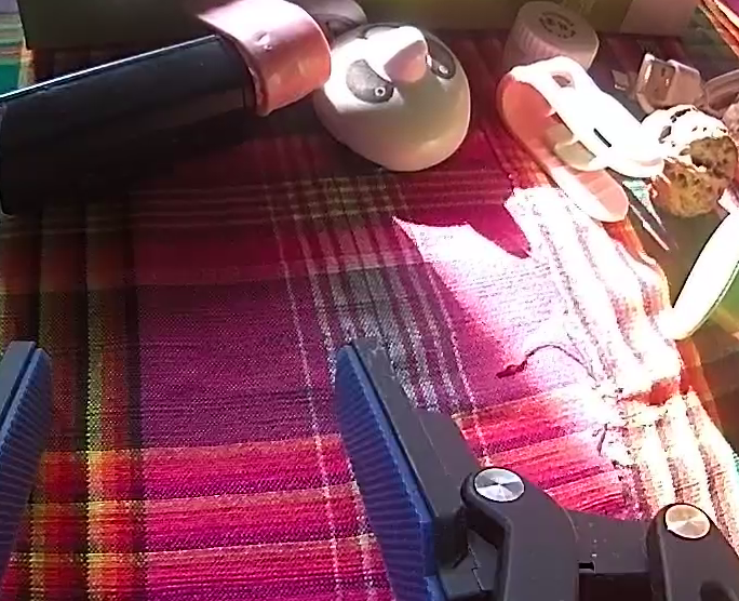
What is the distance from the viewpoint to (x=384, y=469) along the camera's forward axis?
9.6 cm

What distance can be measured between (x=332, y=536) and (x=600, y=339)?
2.96 inches

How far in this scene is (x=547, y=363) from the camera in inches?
5.65

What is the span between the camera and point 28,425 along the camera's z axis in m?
0.096

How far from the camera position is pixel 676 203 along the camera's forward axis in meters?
0.166

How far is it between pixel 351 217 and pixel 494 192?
0.039 m

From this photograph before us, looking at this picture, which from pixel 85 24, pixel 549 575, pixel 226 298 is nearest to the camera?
pixel 549 575

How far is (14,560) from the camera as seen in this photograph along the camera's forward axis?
0.326 ft

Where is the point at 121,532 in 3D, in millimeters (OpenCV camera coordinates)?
(-41, 42, 107)

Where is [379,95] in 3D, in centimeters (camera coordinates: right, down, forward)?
(0.3, -4.8, 15.4)

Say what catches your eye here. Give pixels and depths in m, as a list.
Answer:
- black trimmer [129,114]: 0.127 m
- pink clip [561,114]: 0.162 m

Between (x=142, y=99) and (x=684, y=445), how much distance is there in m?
0.143

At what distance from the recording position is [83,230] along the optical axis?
0.137m

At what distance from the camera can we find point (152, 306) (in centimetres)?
13.2

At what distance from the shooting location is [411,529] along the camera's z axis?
0.083 metres

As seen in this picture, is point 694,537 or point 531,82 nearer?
point 694,537

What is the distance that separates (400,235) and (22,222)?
0.087 m

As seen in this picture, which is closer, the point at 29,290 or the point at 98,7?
the point at 29,290
